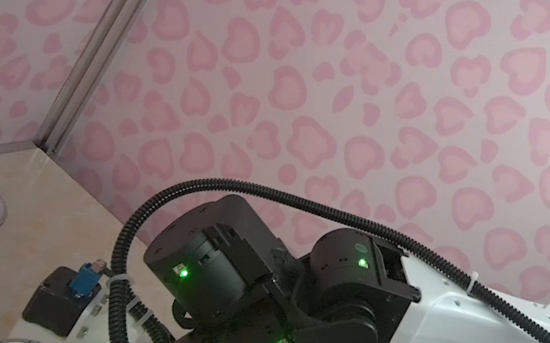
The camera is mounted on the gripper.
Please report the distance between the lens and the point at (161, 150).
33.8 inches

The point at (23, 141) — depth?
34.6 inches

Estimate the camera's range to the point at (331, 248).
12.6 inches

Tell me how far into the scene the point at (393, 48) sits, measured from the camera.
26.6 inches

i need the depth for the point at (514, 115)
24.4 inches

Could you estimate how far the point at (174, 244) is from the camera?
12.0 inches

